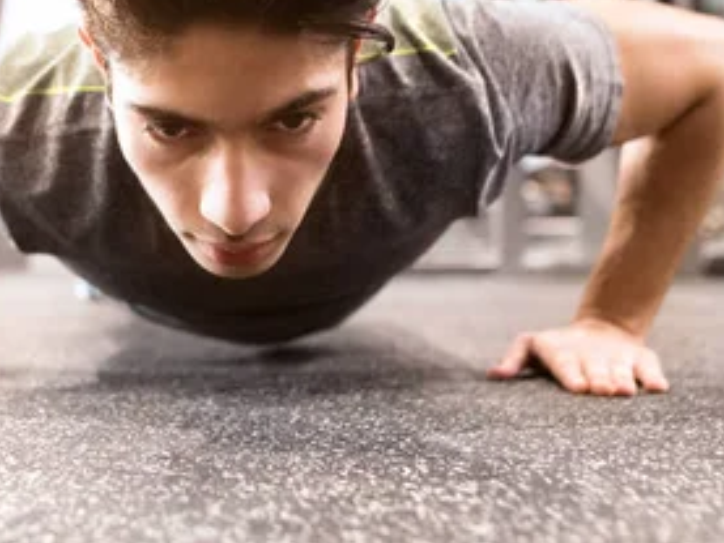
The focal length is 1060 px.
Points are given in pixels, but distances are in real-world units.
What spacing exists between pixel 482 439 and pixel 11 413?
0.30 metres

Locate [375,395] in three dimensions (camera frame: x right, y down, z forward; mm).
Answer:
(8, 88, 769)

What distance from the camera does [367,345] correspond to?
1109mm

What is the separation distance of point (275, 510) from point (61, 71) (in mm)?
381

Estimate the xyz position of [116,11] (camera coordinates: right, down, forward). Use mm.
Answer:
(-131, -140, 550)

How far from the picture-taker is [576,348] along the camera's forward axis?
2.73 feet

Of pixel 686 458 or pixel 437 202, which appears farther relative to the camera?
pixel 437 202

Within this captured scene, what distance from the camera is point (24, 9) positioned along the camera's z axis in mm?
4952

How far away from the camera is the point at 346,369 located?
3.02 ft

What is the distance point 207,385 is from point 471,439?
28 cm

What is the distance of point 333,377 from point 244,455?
316 millimetres

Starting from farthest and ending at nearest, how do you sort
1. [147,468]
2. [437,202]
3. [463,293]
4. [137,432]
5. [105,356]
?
[463,293] → [105,356] → [437,202] → [137,432] → [147,468]

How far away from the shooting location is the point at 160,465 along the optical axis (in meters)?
0.53

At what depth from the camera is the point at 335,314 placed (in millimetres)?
909

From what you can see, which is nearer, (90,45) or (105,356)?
(90,45)

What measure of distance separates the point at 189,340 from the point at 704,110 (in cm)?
59

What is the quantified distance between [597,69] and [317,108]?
0.87 ft

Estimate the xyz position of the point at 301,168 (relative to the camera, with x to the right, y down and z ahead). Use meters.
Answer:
(-0.03, -0.06, 0.58)

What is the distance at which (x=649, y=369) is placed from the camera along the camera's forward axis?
809mm

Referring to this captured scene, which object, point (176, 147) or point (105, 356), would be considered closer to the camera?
point (176, 147)

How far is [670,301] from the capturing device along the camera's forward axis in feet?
5.65

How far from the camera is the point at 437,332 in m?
1.24

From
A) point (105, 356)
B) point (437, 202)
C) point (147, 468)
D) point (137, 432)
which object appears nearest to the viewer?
point (147, 468)
